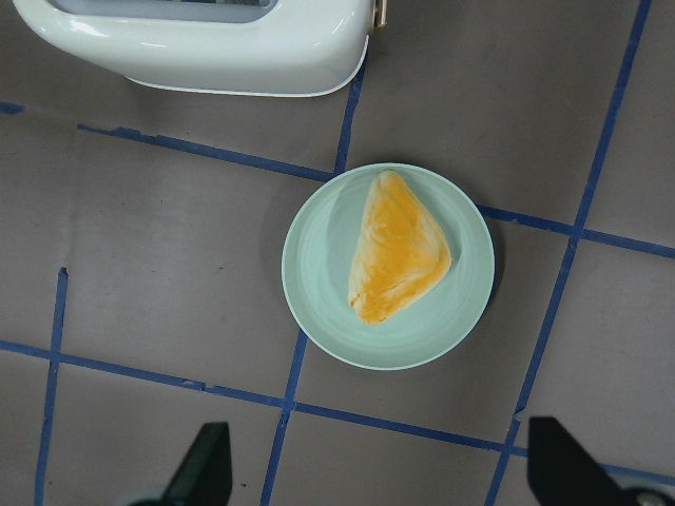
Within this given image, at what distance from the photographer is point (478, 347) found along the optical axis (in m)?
0.497

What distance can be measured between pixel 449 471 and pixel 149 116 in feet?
1.555

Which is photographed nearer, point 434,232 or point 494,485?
point 434,232

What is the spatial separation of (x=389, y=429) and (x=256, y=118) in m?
0.344

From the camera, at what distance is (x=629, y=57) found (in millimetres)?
443

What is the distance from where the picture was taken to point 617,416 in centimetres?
51.1

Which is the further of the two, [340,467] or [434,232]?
[340,467]

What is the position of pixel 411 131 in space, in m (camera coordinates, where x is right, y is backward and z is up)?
(0.064, -0.457, 0.111)

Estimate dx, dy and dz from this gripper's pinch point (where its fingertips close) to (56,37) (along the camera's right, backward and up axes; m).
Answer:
(-0.185, -0.134, 0.189)

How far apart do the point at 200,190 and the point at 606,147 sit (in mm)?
388

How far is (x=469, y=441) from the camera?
0.517 meters

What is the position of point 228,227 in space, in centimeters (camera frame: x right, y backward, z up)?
(-11.3, -47.5, 2.2)

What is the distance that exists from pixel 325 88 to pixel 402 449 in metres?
0.375

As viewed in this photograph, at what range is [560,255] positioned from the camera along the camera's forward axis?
1.570 feet

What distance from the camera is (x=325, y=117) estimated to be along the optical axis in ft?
1.494

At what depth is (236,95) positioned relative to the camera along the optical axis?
452 millimetres

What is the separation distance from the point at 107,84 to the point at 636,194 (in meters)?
0.510

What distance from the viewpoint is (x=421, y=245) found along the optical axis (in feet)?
1.408

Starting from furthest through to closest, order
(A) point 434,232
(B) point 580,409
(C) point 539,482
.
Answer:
(B) point 580,409 → (A) point 434,232 → (C) point 539,482

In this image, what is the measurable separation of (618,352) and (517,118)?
0.261 metres

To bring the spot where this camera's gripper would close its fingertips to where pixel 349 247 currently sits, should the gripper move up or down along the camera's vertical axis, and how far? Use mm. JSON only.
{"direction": "up", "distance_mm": 63}

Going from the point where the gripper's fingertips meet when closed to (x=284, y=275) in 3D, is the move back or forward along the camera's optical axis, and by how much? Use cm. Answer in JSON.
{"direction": "forward", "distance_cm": 30.1}

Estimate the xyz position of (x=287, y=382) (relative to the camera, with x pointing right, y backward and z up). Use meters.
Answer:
(-0.059, -0.506, -0.138)

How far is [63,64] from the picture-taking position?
17.59 inches

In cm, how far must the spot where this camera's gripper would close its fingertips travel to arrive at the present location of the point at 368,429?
37.9

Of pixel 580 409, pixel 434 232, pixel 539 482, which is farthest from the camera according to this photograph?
pixel 580 409

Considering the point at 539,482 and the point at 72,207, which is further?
the point at 72,207
